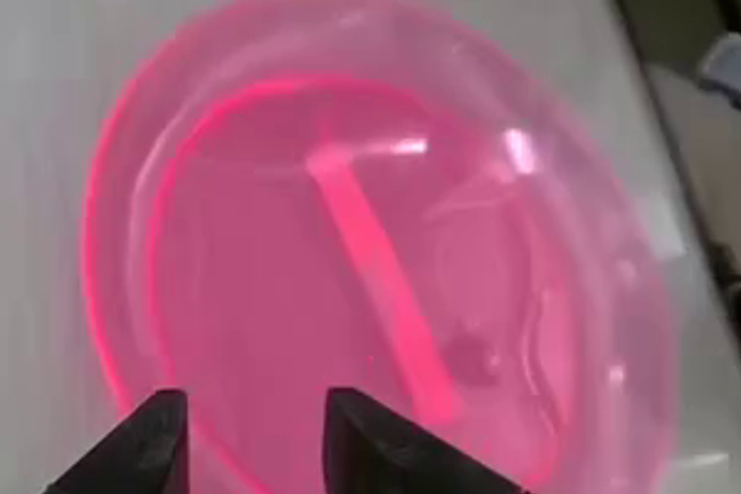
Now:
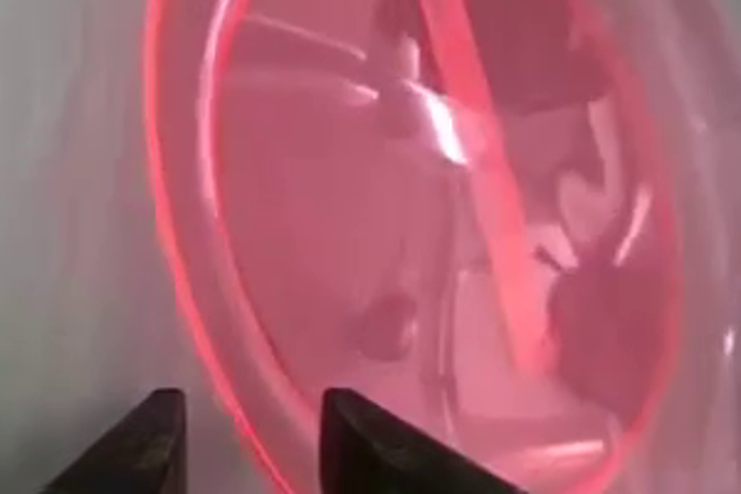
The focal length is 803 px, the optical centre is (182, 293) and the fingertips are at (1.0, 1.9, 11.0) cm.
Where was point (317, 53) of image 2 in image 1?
[225, 215]
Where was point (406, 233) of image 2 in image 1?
[318, 338]
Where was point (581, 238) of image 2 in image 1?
[474, 310]
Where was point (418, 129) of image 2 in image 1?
[328, 252]
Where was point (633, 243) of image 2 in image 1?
[522, 307]
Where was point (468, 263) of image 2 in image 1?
[374, 348]
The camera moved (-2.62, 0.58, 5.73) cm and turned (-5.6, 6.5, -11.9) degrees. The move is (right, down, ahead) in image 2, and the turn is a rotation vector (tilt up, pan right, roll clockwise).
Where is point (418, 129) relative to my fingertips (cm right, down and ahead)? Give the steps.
Same point in image 1: (328, 252)
Lens distortion: small
With the camera's turn undone = (328, 252) rotated by (5.6, -6.5, 11.9) degrees = (250, 196)
Disparity in x = 250 - 418 = -168 px
Pixels from centre = 250 - 182 = 68 px
Depth = (focal length · move right - pixels from centre · move ahead) / disparity = (803 · (-2.62) - 68 · 5.73) / (-168) = (-2103.86 - 389.64) / (-168) = -2493.5 / (-168) = 14.8 cm
Right of the camera = (x - centre x) · depth / focal length = (418 - 182) · 14.8 / 803 = 4.3 cm
Down from the camera = (y - centre y) · depth / focal length = (129 - 293) · 14.8 / 803 = -3.0 cm
Offset = (right, down, depth) - fingertips = (4.3, -3.0, 14.8) - (1.0, 1.9, 11.0) = (3.3, -4.9, 3.8) cm
Between the fingers? no
